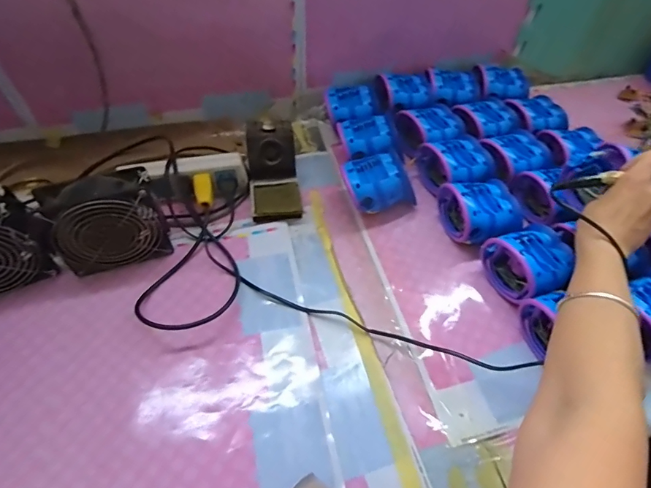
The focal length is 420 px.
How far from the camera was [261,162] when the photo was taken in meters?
0.608

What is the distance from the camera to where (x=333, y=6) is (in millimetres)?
630

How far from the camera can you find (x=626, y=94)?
0.808 m

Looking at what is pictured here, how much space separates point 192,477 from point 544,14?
850 mm

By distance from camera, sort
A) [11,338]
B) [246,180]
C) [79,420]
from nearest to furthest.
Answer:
[79,420]
[11,338]
[246,180]

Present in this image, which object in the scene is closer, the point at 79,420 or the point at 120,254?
the point at 79,420

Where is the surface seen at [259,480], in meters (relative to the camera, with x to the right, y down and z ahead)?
(-0.060, 0.217, 0.386)

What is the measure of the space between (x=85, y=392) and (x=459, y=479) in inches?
15.10

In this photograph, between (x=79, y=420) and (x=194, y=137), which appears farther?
(x=194, y=137)

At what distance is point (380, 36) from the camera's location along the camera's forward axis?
687mm

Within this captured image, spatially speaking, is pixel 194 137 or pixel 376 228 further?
pixel 194 137

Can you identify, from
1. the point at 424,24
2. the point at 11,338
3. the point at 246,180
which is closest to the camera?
the point at 11,338

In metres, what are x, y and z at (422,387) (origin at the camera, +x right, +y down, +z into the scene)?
(0.105, 0.155, 0.452)

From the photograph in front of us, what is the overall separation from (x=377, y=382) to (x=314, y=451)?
9.4cm

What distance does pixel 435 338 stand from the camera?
0.484 metres

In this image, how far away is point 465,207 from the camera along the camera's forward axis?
50.5cm

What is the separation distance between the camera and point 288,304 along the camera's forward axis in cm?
50.7

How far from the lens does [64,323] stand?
1.585 feet

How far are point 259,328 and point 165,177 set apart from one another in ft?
0.827

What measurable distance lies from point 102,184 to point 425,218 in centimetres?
40.2

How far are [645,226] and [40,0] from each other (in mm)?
860

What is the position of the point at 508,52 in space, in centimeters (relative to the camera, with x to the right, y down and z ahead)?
(33.5, -34.9, 76.3)

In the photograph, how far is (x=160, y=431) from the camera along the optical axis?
0.410m
